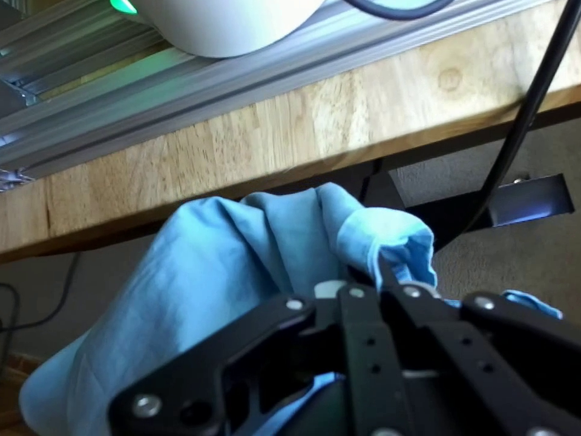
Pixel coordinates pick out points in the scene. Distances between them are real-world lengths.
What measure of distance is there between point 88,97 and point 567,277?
0.97 metres

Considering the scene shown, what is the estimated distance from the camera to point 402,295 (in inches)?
4.96

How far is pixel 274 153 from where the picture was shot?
30.4 centimetres

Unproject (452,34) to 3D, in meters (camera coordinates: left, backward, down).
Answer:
(-0.099, -0.275, -0.112)

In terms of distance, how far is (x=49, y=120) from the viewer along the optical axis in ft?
1.08

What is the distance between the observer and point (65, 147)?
12.96 inches

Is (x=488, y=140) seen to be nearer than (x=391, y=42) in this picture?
No

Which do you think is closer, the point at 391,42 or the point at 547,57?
the point at 547,57

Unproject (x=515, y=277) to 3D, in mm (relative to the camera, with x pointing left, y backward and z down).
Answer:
(-485, -968, 128)

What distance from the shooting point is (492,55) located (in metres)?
0.27

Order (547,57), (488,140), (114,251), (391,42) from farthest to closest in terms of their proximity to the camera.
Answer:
(114,251) → (488,140) → (391,42) → (547,57)

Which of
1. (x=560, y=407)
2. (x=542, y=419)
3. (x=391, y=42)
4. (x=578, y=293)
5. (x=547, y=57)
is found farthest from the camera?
(x=578, y=293)

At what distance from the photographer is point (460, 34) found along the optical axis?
10.77 inches

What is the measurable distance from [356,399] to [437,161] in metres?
1.04

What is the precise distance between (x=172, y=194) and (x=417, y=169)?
834mm

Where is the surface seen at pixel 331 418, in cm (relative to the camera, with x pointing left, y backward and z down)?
(-0.8, -8.3, 3.8)

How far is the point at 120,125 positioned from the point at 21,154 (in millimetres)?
88

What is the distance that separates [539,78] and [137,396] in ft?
0.83

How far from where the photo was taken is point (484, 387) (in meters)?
0.08

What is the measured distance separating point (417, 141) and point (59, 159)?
272 mm

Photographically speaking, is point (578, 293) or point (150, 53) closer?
point (150, 53)

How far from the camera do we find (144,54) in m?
0.33

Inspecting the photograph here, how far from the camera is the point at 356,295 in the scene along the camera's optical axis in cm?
12.5
